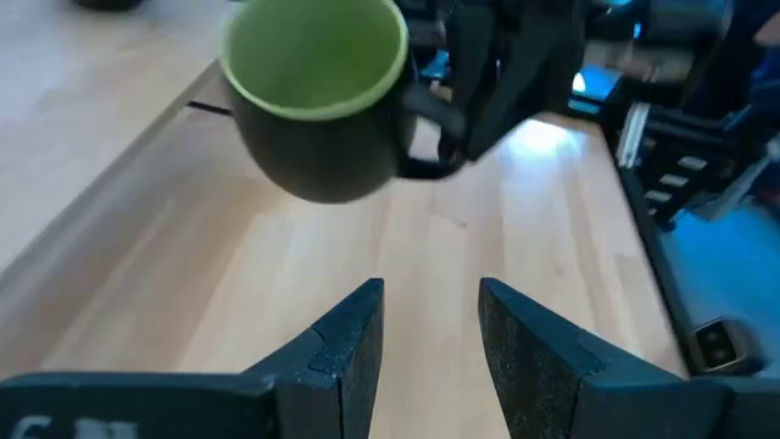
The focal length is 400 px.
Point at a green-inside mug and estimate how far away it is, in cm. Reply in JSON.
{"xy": [329, 148], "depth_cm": 18.1}
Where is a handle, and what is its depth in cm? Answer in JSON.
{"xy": [421, 103], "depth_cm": 18.7}
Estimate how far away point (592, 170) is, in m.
0.598
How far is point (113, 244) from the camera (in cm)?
37.4
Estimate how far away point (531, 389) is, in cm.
7.4
